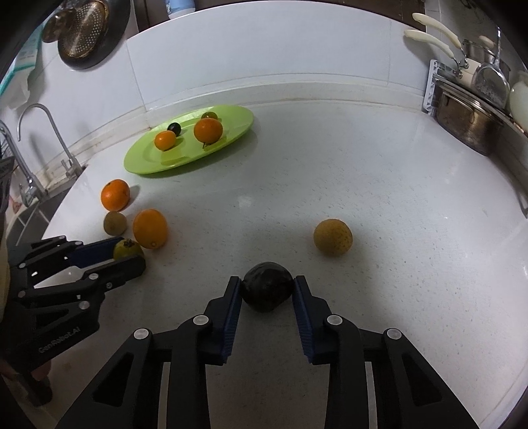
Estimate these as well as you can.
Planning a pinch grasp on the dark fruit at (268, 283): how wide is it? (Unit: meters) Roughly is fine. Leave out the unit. 0.03
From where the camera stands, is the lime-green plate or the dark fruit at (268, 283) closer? dark fruit
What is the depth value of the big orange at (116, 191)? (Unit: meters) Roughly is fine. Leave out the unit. 0.19
